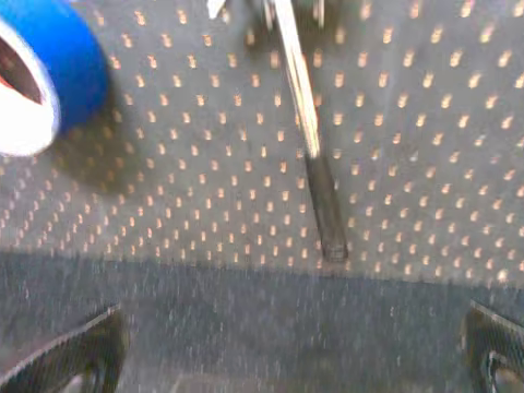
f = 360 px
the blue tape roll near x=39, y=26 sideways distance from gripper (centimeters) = 13.4 left
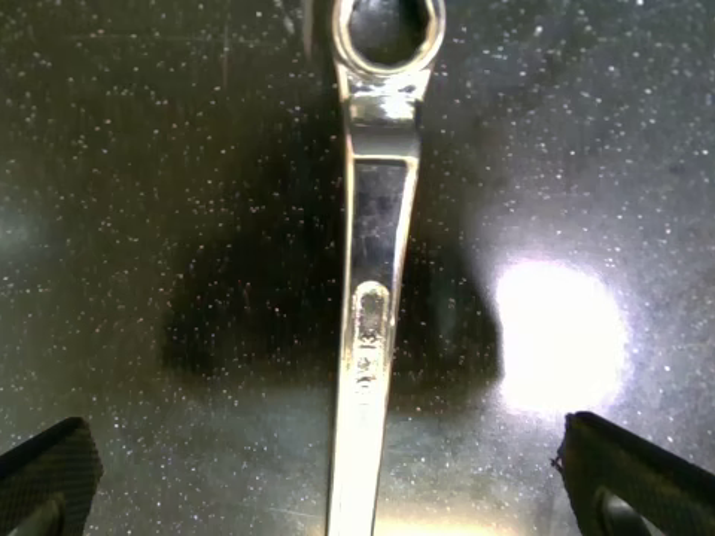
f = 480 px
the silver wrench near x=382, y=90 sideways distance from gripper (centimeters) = 1.0 right
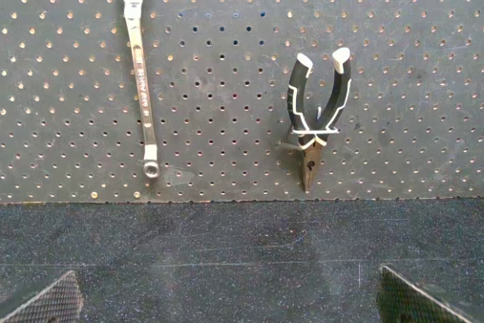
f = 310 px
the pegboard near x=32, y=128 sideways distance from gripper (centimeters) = 22.2 left
